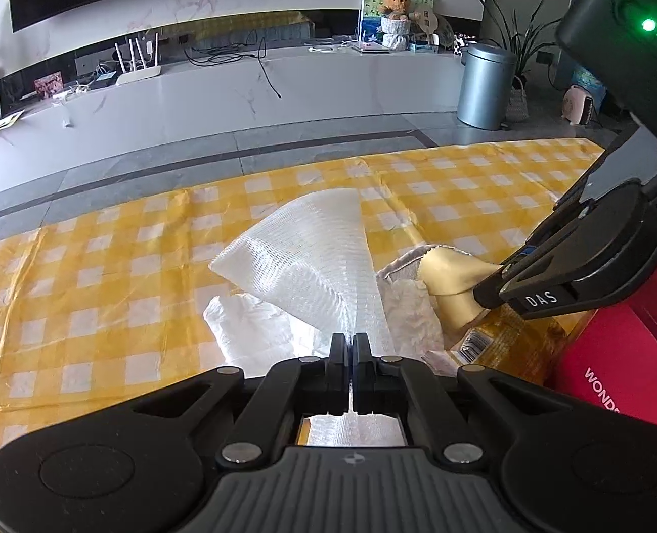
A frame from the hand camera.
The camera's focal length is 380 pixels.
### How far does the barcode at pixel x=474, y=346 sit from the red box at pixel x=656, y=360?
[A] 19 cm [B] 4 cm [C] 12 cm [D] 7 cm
C

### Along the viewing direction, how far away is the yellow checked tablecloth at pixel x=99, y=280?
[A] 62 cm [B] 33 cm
B

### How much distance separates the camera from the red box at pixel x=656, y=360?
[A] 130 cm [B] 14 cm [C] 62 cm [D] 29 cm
B

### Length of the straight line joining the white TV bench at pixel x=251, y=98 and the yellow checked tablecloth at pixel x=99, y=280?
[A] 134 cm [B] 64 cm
A

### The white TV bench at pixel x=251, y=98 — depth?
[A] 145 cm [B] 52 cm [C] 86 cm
A

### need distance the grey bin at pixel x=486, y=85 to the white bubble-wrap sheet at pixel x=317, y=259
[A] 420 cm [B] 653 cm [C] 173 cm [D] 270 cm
C

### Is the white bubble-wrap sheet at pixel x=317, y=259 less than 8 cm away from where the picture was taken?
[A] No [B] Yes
A

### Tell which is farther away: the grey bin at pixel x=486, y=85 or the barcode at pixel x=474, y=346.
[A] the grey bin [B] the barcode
A

